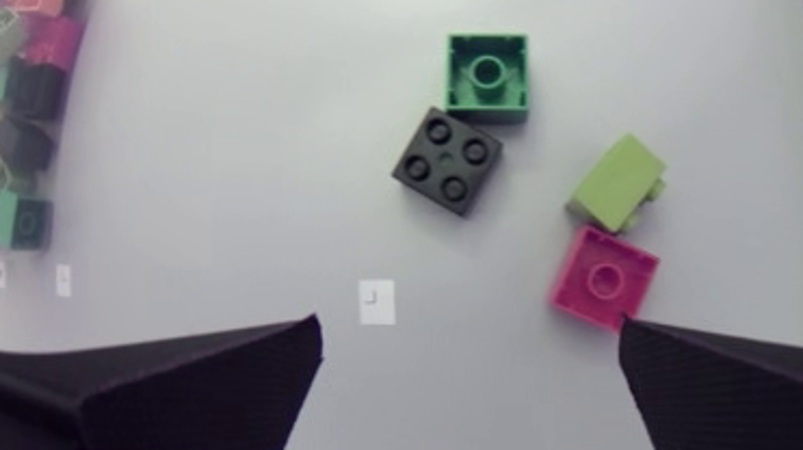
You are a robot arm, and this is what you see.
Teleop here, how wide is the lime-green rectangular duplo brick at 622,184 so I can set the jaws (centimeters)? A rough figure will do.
2 cm
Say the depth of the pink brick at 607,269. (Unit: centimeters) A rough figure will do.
18 cm
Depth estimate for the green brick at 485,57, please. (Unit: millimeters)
183 mm
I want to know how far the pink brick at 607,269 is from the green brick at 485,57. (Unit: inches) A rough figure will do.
4 in
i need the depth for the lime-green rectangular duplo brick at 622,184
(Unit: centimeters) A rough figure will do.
17 cm
